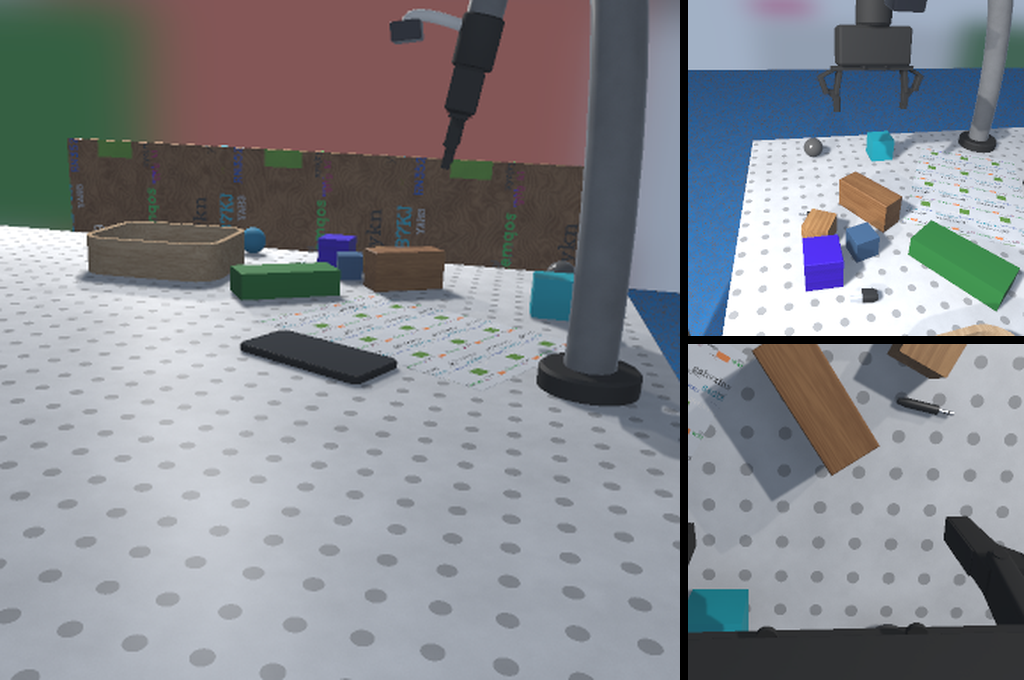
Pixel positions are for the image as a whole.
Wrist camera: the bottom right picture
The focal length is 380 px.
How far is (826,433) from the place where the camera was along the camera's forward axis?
0.26 m

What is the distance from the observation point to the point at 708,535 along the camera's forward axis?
1.059 feet

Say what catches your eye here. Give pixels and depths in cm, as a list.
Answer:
- plug [922,406]: 31.1 cm
- block [815,397]: 24.9 cm

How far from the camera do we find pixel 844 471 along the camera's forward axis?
1.070 feet

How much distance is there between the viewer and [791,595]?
1.167 feet

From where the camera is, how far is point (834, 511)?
336 millimetres
